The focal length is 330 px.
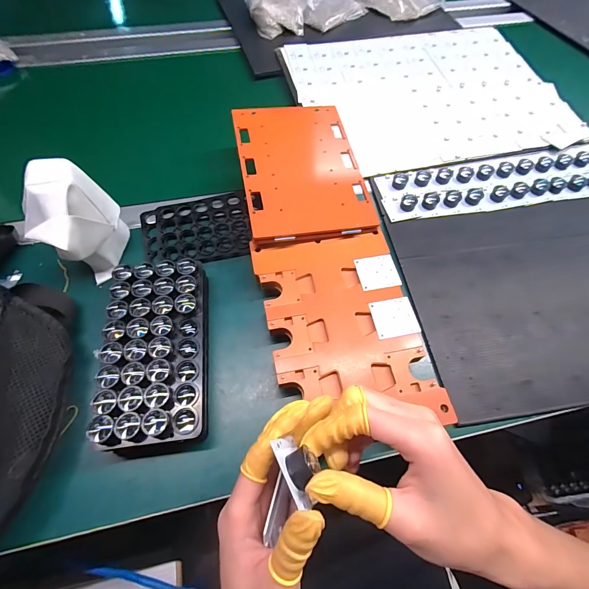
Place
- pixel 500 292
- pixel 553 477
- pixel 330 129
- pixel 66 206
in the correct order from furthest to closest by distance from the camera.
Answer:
1. pixel 553 477
2. pixel 330 129
3. pixel 500 292
4. pixel 66 206

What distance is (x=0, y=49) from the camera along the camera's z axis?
24.02 inches

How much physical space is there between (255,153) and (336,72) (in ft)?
1.037

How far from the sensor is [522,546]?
0.656 ft

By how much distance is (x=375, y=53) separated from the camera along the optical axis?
65.0 cm

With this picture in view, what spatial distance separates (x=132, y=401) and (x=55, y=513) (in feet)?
0.405

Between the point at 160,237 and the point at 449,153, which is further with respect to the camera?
the point at 449,153

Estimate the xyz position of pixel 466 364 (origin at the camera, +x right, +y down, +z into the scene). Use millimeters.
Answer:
(193, 79, 367)

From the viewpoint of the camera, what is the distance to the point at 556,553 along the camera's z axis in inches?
8.25

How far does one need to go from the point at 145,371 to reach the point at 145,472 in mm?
106

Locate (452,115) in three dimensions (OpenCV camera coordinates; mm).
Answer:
(277, -313, 572)

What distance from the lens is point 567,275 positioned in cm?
41.7

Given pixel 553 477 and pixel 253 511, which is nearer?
pixel 253 511

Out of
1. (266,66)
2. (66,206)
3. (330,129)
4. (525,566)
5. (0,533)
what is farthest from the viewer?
(266,66)

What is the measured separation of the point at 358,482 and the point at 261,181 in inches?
14.02

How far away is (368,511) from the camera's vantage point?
184mm

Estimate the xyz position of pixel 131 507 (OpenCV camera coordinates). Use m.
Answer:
(-0.158, 0.207, 0.316)

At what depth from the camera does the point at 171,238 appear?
0.436 meters

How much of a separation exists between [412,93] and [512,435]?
2.712 feet

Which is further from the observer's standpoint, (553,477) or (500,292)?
(553,477)

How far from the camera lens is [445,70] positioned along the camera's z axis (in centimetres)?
62.8

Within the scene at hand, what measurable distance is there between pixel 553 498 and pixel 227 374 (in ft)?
2.861

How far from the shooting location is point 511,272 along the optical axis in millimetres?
424
